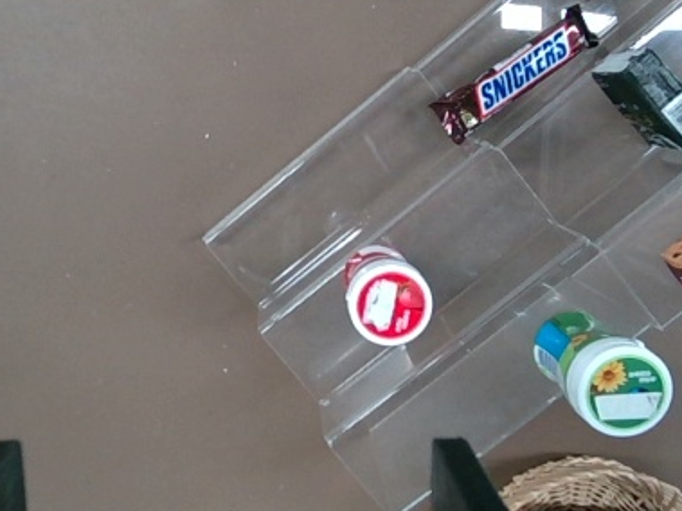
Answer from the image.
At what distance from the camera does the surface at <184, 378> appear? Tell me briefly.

Maybe 63.5 cm.

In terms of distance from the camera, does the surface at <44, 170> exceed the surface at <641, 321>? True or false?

true

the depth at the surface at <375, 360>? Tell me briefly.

The surface at <375, 360> sits about 59.0 cm away.

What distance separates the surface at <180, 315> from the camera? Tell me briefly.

Around 62.3 cm.

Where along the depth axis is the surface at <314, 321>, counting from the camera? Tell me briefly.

Estimated at 59.2 cm.

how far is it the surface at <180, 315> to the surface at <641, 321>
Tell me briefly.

About 36.1 cm, straight-line.

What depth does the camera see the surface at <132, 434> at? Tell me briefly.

Depth: 64.4 cm.

